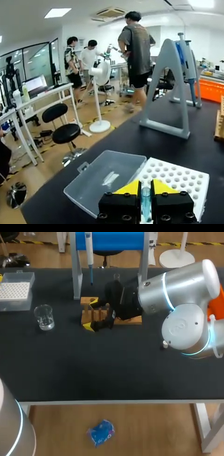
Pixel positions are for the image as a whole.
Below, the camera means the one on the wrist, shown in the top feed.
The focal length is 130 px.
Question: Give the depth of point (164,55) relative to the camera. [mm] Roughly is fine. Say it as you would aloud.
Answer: Two hundred ninety-seven millimetres

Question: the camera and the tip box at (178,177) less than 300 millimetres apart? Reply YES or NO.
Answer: YES

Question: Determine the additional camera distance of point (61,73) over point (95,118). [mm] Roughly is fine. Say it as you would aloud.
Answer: Two thousand one hundred ninety-eight millimetres

